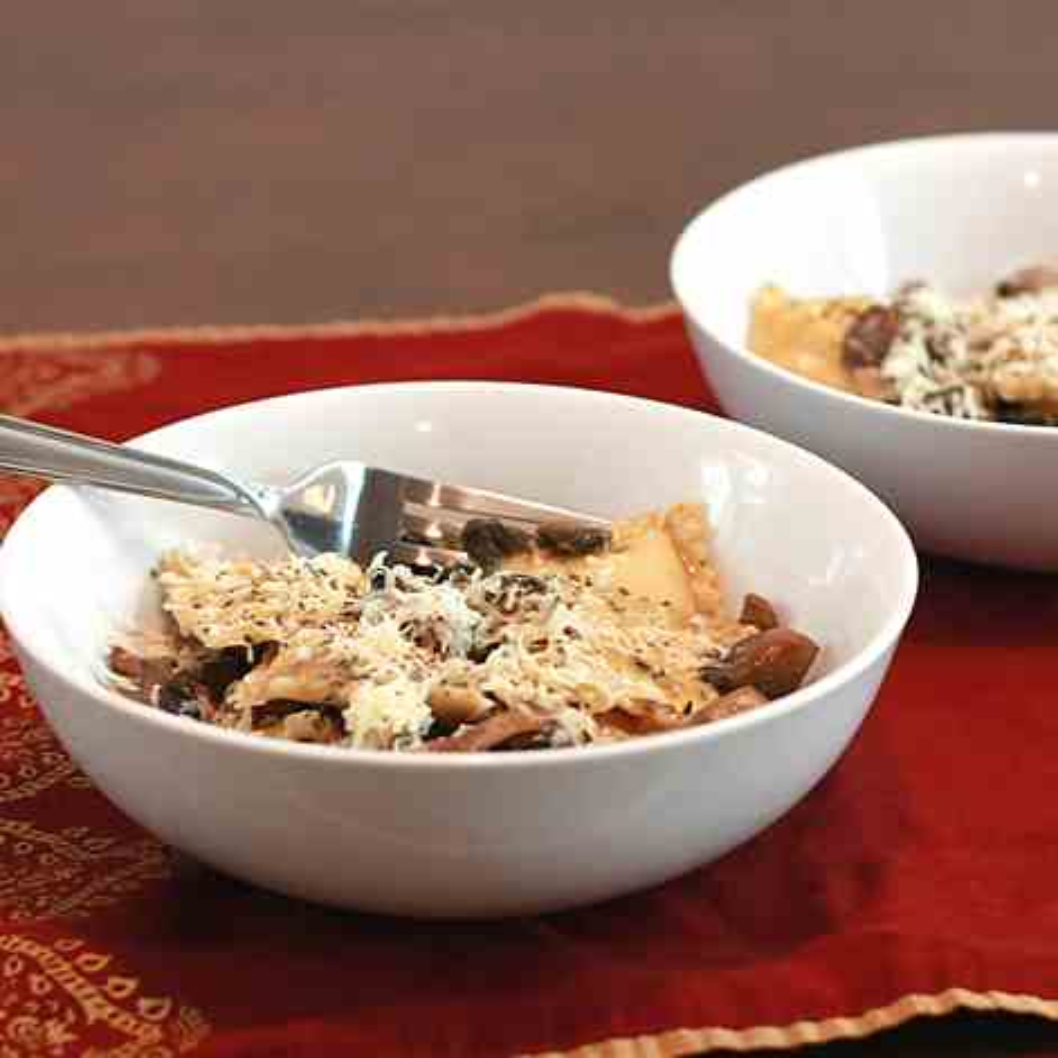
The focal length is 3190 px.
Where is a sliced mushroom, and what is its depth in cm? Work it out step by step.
Pixel: (764, 663)
Opposite edges: (704, 677), (818, 650)
Size in the image = sqrt((818 - 704)**2 + (677 - 650)**2) = 117 px
Physical size ~ 2.2 cm
Depth = focal length * physical size / size in the image = 3190 * 2.2 / 117 = 60.0 cm
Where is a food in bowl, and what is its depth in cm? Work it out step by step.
Pixel: (468, 645)
Opposite edges: (111, 652), (798, 632)
Size in the image = sqrt((798 - 111)**2 + (652 - 632)**2) = 687 px
Physical size ~ 12.9 cm
Depth = focal length * physical size / size in the image = 3190 * 12.9 / 687 = 59.9 cm
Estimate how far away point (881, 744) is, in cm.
63.0
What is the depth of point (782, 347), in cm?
78.3
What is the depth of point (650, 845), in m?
0.539
